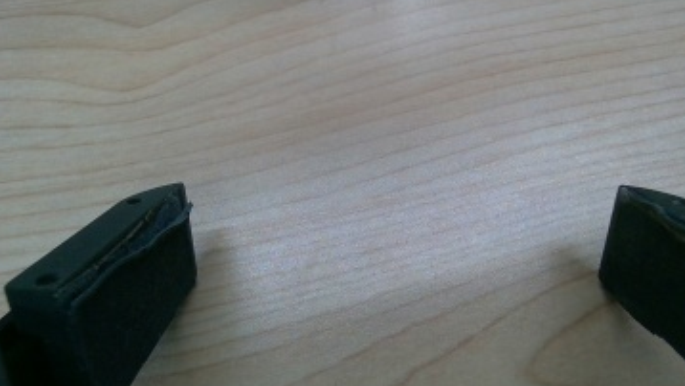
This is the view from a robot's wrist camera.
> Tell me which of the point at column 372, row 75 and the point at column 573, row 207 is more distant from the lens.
the point at column 372, row 75
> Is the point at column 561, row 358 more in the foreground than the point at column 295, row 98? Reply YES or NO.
YES
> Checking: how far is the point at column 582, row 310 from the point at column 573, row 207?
0.032m
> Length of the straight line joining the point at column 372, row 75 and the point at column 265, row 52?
0.042m
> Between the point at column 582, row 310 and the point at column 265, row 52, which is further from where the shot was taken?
the point at column 265, row 52
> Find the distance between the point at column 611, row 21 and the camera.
0.157m
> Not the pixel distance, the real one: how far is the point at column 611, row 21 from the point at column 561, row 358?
0.129m
